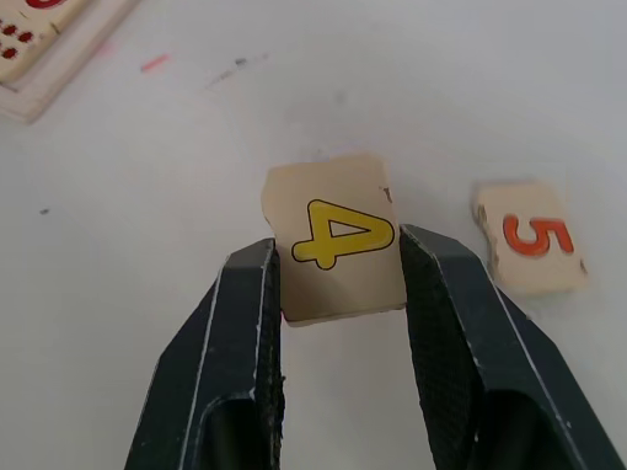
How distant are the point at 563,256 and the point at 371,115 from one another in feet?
0.245

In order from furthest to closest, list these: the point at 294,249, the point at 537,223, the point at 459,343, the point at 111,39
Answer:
the point at 111,39
the point at 537,223
the point at 294,249
the point at 459,343

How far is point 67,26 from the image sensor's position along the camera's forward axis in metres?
0.166

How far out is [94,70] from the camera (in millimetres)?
163

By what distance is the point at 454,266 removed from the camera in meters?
0.077

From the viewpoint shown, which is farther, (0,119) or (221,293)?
(0,119)

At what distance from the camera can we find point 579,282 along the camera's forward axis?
14.4 centimetres

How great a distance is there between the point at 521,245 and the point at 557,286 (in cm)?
1.5

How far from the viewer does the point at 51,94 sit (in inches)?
6.16

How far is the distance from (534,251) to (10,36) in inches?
7.42

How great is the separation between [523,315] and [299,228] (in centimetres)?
4.7

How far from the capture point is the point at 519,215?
0.489 feet

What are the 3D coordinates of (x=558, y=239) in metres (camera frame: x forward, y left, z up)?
(0.147, -0.073, -0.001)

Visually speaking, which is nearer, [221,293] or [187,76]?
[221,293]

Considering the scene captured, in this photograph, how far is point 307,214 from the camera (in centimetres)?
10.1

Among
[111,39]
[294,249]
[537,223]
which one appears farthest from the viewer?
[111,39]

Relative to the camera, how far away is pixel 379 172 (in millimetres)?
103

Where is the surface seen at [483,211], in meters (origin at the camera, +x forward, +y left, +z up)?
(0.150, -0.052, 0.007)

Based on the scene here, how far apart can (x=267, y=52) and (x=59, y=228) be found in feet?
0.309

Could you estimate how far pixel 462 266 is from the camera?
0.077 meters

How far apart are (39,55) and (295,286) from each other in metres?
0.132

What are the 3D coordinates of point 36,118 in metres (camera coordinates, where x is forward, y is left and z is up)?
(0.152, 0.092, 0.039)

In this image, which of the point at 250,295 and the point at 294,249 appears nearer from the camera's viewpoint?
the point at 250,295
